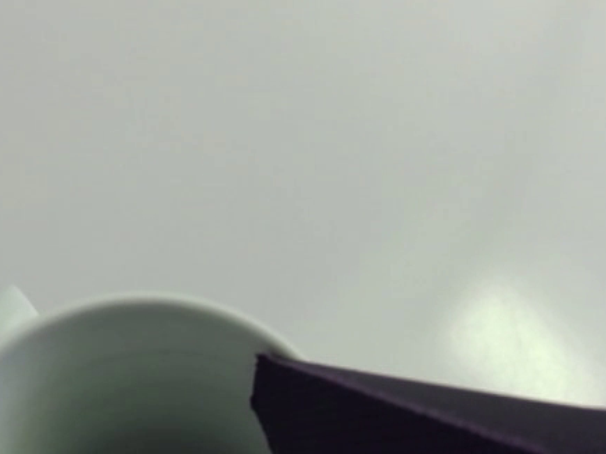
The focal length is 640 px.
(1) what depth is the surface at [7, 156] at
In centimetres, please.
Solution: 26.9 cm.
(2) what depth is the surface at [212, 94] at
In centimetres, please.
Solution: 30.1 cm.
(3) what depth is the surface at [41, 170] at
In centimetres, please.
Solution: 26.4 cm.
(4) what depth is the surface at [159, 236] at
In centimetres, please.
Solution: 25.1 cm.
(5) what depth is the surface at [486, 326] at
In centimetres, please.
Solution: 24.1 cm.
